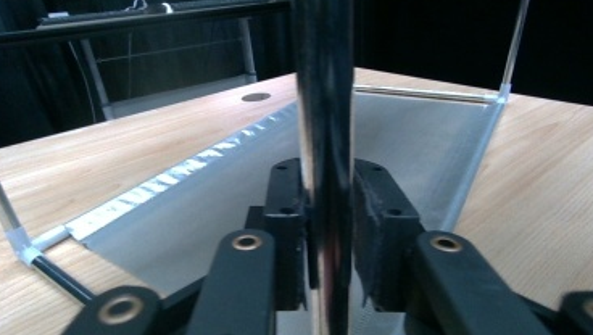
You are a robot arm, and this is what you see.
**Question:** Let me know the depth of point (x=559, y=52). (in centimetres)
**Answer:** 93.3 cm, roughly.

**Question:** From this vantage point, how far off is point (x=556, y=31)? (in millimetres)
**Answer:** Somewhere near 928 mm.

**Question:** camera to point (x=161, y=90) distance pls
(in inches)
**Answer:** 69.8 in from the camera.

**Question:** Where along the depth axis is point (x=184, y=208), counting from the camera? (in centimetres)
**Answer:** Point (x=184, y=208) sits about 30.3 cm away.

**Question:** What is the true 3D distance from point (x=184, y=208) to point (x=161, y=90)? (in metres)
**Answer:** Approximately 1.641 m.

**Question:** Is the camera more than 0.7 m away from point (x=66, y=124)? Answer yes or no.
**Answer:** yes

